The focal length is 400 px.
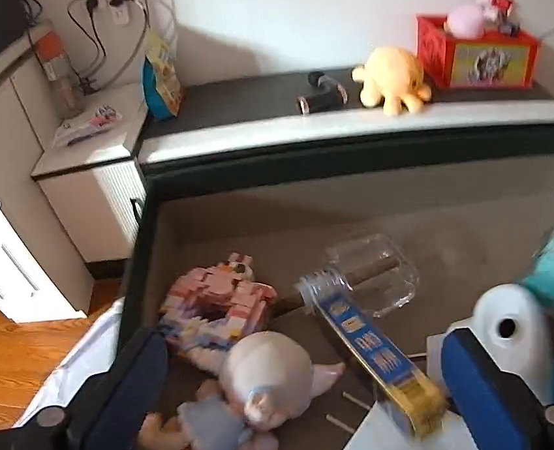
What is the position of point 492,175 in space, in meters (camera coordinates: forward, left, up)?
(0.232, -0.139, 0.033)

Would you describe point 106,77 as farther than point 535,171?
Yes

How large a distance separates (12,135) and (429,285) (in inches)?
38.92

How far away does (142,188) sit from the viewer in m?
0.955

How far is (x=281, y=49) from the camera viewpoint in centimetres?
112.3

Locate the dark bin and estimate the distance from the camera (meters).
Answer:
(154, 246), 0.201 meters

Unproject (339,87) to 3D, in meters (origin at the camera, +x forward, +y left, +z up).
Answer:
(0.966, -0.156, 0.349)

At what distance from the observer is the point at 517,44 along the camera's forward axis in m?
0.913

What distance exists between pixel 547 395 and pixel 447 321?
73mm

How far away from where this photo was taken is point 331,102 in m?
0.955

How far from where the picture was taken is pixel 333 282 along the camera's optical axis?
7.47 inches

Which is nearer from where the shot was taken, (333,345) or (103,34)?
(333,345)

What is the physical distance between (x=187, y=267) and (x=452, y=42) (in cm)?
100.1

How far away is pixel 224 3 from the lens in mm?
1011

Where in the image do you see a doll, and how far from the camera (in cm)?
[245,396], 14.4 cm

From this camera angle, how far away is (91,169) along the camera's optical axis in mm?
897

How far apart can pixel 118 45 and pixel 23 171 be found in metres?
0.461

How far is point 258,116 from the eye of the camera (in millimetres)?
976

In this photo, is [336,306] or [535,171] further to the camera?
[535,171]
